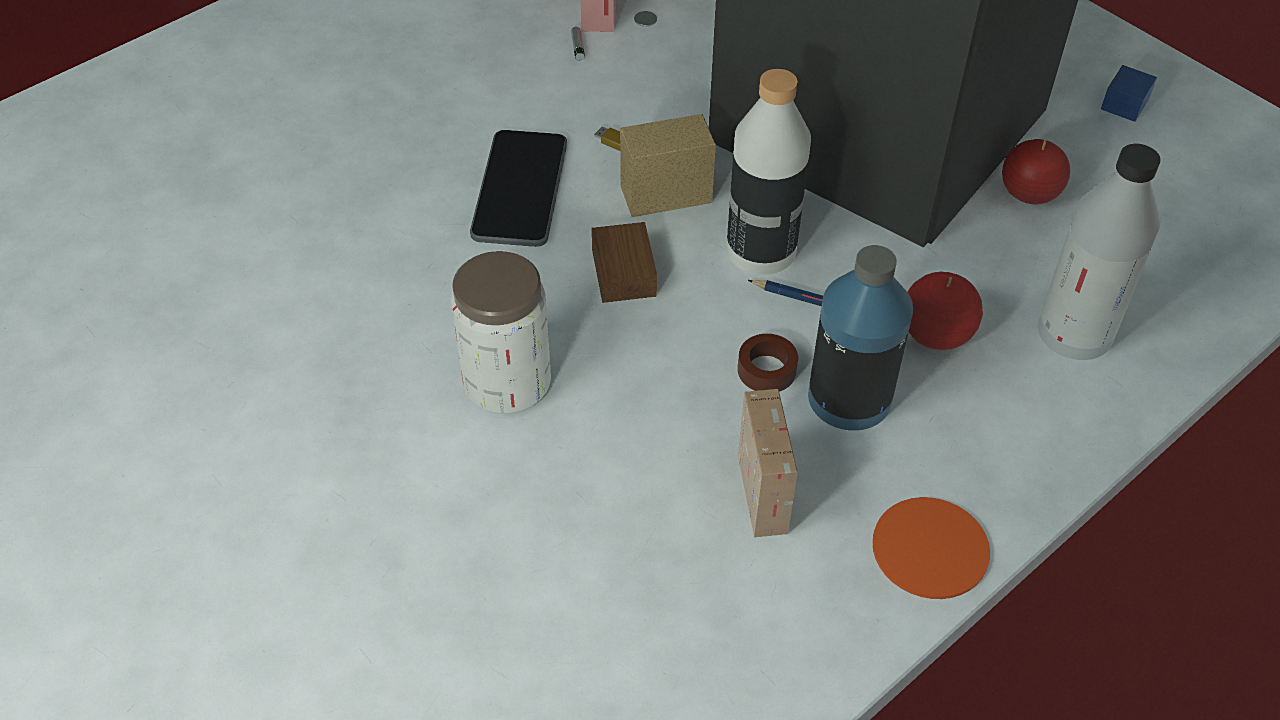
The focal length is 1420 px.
### Estimate how far from the lens the block located at column 1128, row 93 is.
(1) 1.40 m
(2) 0.90 m
(3) 2.18 m
1

### Do you think the bottle located at column 1102, row 258 or pixel column 1059, row 29 is closer to the camera?
(1) pixel column 1059, row 29
(2) the bottle located at column 1102, row 258
2

### Depth estimate for pixel column 575, row 698, please.
(1) 1.85 m
(2) 3.38 m
(3) 1.02 m
(4) 0.56 m
3

### Depth estimate for pixel column 971, row 542, please.
(1) 1.10 m
(2) 2.03 m
1

### What depth would a depth sensor at the camera report for the box located at column 667, row 165?
(1) 1.28 m
(2) 2.70 m
(3) 5.68 m
1

### Tell me which of pixel column 586, row 106 and pixel column 722, row 349 is more distant from the lens.
(1) pixel column 586, row 106
(2) pixel column 722, row 349
1

### Please tell me the depth of pixel column 1063, row 255 as seen from the camera.
(1) 0.77 m
(2) 1.77 m
(3) 1.17 m
(4) 2.69 m
3

### Guess how far pixel column 628, row 174 is from the lens.
(1) 4.29 m
(2) 0.71 m
(3) 2.36 m
(4) 1.30 m
4

